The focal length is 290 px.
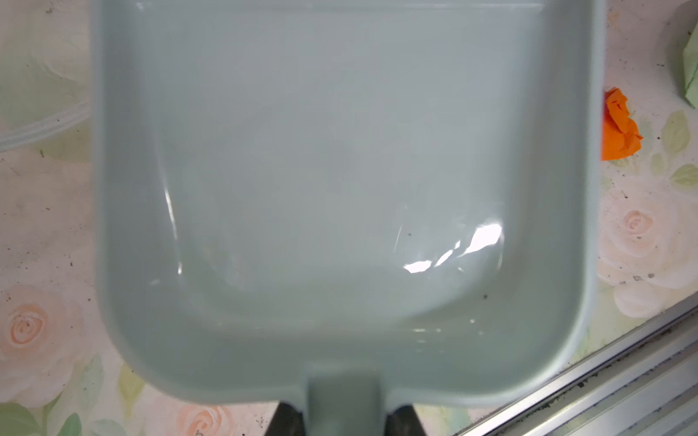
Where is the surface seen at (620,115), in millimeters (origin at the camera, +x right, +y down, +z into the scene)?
(284, -100, 308)

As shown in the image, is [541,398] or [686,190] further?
[686,190]

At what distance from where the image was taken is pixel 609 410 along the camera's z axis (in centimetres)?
28.3

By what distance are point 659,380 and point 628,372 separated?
0.029m

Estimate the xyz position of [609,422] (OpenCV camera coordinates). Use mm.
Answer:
(243, 178, 281)

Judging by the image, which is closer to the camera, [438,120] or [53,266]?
[438,120]

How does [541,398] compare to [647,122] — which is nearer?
[541,398]

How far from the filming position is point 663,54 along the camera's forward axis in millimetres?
339

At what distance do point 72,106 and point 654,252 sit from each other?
0.606m

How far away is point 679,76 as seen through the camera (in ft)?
1.102

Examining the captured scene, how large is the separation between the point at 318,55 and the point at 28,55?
41.0 cm

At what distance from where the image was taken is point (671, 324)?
29.9 cm

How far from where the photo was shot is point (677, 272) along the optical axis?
0.304 meters

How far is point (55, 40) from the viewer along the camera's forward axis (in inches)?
11.70

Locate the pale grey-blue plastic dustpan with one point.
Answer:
(344, 161)

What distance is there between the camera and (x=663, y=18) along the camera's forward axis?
1.134 feet

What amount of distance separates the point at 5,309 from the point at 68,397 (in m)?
0.094

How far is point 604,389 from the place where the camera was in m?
0.286
